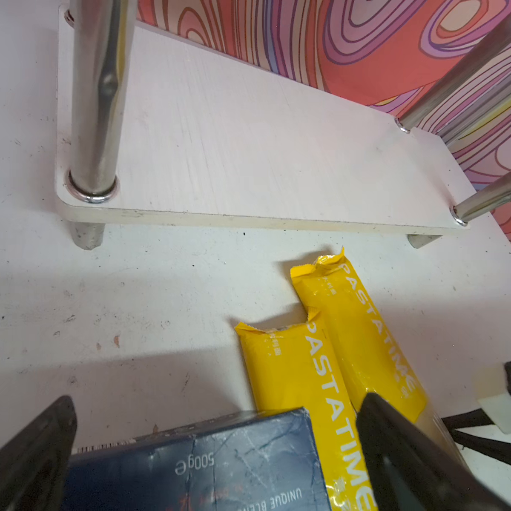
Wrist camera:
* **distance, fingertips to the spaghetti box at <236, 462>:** 6 centimetres
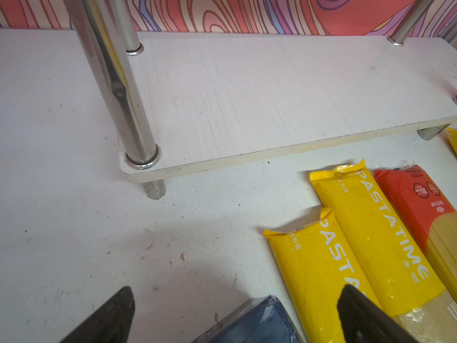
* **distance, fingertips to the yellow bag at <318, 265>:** 14 centimetres
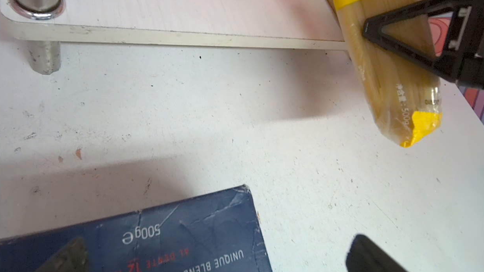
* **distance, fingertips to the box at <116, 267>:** 6 centimetres
